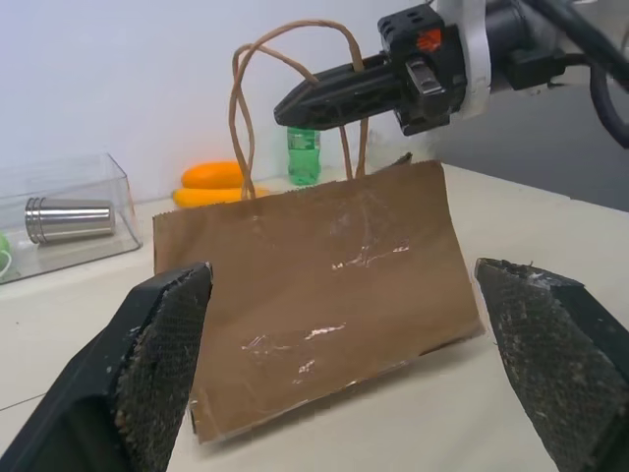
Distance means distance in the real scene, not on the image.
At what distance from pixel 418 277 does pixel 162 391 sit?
0.213 m

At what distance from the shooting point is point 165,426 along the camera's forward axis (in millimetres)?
72

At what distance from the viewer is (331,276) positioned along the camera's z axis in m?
0.247

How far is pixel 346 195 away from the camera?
0.808ft

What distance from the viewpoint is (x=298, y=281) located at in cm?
24.1

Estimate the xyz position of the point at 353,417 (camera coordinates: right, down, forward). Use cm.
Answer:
(2.5, 12.1, 25.7)

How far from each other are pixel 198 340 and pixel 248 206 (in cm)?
14.2

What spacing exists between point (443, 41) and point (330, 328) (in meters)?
0.174

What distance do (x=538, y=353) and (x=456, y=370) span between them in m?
0.239

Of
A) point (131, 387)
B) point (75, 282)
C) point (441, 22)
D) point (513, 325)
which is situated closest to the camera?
point (131, 387)

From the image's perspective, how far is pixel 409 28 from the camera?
19.4cm

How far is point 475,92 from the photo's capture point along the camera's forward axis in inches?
7.93

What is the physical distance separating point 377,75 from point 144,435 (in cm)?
20.1

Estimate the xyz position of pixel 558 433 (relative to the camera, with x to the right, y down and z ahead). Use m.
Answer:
(0.045, 0.037, 0.071)

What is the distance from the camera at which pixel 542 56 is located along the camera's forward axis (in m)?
0.185

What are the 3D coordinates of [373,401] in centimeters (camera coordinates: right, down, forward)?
(4.1, 11.5, 26.8)

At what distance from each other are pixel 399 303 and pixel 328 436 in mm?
96

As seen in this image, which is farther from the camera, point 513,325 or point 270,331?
point 270,331

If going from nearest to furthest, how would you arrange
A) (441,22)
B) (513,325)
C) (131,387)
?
(131,387) < (513,325) < (441,22)

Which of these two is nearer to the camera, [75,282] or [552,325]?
[552,325]

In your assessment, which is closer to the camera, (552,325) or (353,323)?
(552,325)

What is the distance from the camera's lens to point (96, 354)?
0.062 meters

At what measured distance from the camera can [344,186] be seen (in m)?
0.244
